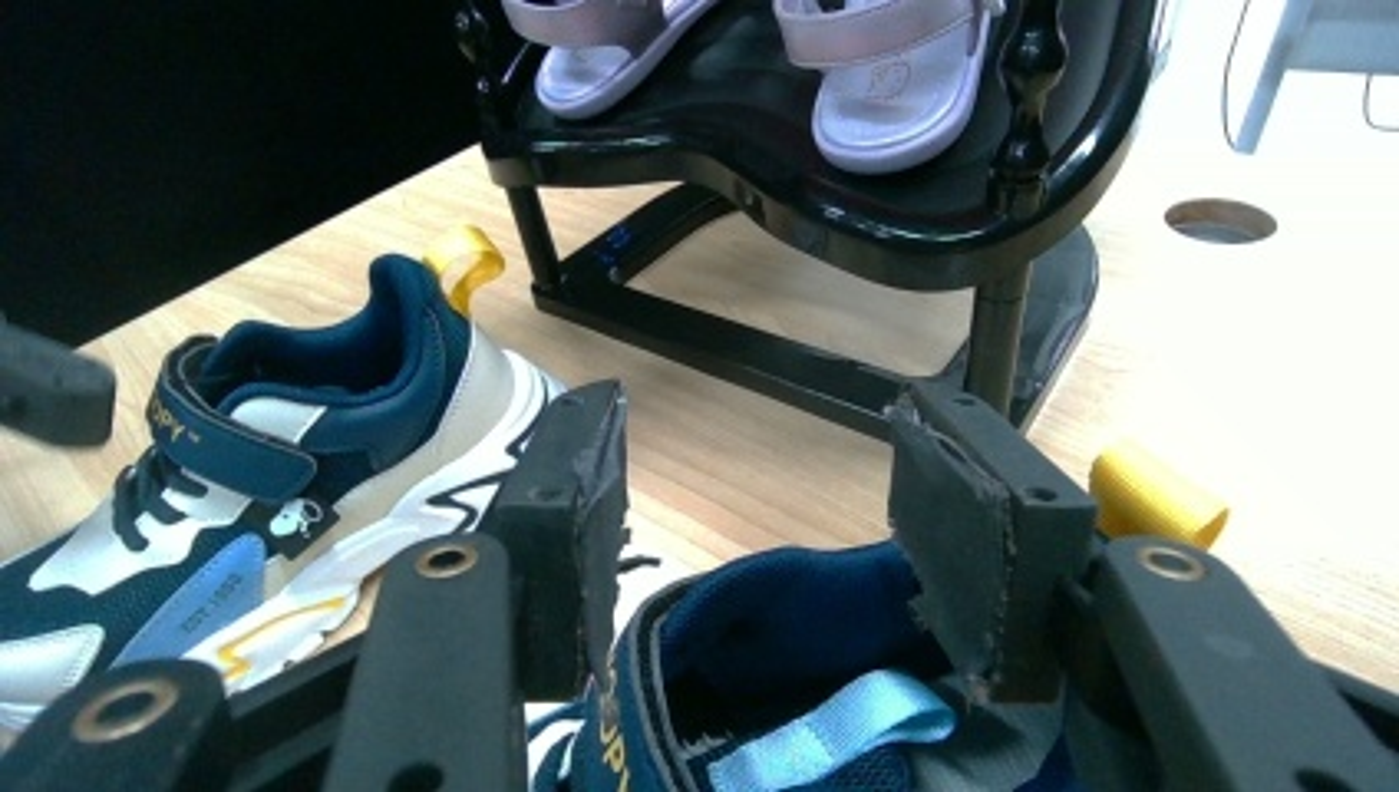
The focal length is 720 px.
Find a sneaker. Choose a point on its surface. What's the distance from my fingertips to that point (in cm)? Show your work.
Where the fingertips would meet: at (754, 449), depth ≈ 11.2 cm
Sneaker: at (341, 433), depth ≈ 23.4 cm
Forward = object depth − fingertip depth = 23.4 − 11.2 = 12.2 cm
Right of the fingertips ≈ -12.5 cm
Down from the fingertips ≈ 0.4 cm
Total distance = √(forward² + right² + down²) = √(12.2² + (-12.5)² + 0.4²) = 17.5 cm
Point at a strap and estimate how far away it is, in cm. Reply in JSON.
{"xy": [882, 711], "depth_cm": 15.9}
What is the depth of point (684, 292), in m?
0.400
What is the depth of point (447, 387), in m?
0.254
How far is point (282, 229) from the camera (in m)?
1.000
